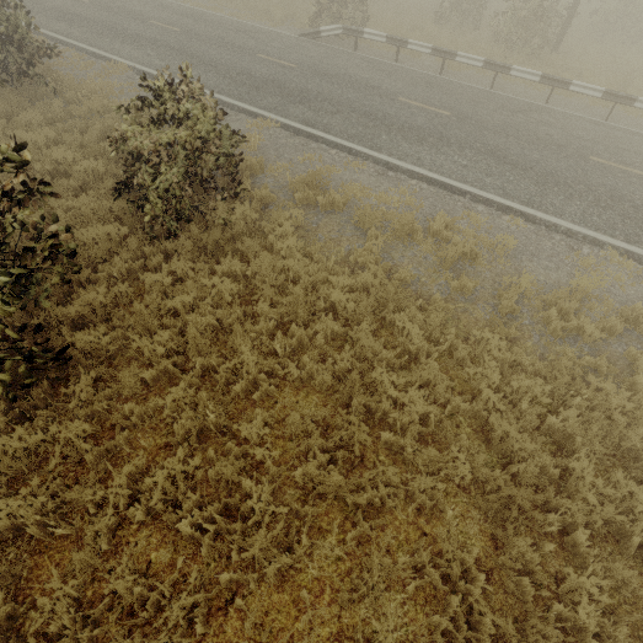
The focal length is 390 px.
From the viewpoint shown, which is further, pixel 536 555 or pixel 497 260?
pixel 497 260

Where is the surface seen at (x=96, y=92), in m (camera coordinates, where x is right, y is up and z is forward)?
(-6.57, 6.67, 11.81)

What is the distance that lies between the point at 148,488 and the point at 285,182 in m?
7.16

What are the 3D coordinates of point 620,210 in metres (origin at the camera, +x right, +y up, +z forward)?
(6.83, 2.52, 8.92)

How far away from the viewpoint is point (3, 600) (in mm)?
3919

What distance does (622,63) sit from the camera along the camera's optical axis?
57.5 ft

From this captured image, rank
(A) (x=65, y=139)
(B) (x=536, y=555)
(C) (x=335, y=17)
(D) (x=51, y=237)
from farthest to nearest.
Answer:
1. (C) (x=335, y=17)
2. (A) (x=65, y=139)
3. (D) (x=51, y=237)
4. (B) (x=536, y=555)

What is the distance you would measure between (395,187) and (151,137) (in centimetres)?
536

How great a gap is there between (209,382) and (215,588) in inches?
103

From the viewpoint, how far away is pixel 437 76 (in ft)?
48.3

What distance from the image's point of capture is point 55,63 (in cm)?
1352

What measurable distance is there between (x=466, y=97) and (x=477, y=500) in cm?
1328

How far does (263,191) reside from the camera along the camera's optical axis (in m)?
8.35

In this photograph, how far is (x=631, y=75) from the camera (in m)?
16.4

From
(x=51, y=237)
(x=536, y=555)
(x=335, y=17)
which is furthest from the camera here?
(x=335, y=17)

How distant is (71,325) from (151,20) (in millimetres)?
16862

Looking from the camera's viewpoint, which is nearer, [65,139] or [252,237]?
[252,237]

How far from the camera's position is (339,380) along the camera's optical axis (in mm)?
5901

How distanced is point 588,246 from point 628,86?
12.7 m

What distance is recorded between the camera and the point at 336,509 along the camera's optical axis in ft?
15.3

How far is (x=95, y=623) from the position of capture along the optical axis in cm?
382

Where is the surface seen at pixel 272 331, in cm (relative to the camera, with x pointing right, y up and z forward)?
(-78, -16, 630)

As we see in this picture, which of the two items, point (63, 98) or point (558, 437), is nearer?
point (558, 437)
